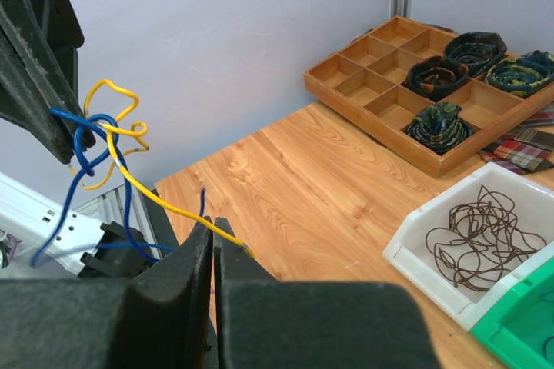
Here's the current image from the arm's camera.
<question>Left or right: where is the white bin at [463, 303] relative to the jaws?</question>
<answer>right</answer>
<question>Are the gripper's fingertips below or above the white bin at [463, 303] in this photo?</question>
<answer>above</answer>
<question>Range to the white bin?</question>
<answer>about 13.9 in</answer>
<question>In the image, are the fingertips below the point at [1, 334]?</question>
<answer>no</answer>
